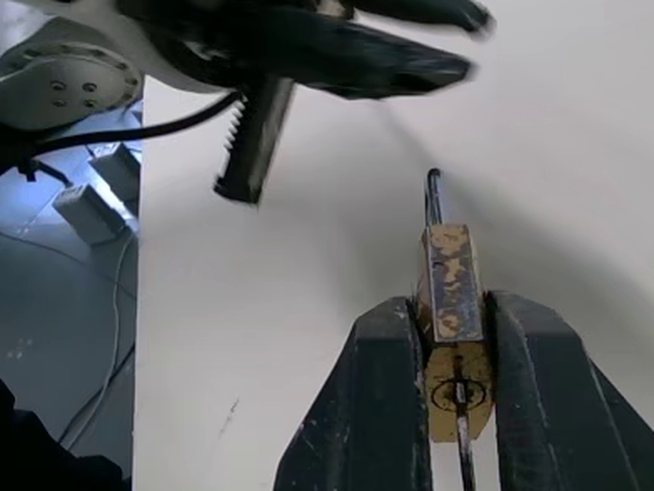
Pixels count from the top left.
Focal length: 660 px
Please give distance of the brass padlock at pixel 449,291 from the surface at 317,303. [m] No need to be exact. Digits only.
0.17

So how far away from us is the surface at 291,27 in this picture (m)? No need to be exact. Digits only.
0.15

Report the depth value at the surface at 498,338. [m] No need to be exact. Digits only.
0.09

